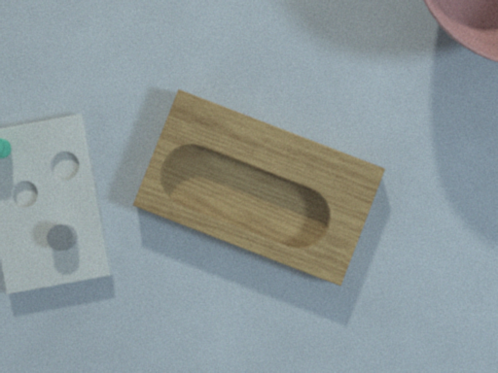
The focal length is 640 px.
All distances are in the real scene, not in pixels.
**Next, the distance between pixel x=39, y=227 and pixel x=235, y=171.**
Approximately 12.1cm

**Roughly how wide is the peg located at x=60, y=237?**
Approximately 1.5cm

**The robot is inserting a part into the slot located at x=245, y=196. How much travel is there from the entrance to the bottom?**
Approximately 1.2cm

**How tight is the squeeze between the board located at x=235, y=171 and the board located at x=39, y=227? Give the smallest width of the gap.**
Approximately 2.1cm

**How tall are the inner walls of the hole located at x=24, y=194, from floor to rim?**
Approximately 0.3cm

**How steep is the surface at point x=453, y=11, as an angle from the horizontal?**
Approximately 49°

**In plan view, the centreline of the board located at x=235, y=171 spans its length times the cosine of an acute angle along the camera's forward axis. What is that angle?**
Approximately 69°

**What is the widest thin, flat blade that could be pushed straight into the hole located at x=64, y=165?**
Approximately 1.7cm

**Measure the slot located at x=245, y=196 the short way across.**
Approximately 3.7cm

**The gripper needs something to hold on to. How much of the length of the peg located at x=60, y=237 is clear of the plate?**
Approximately 0.8cm

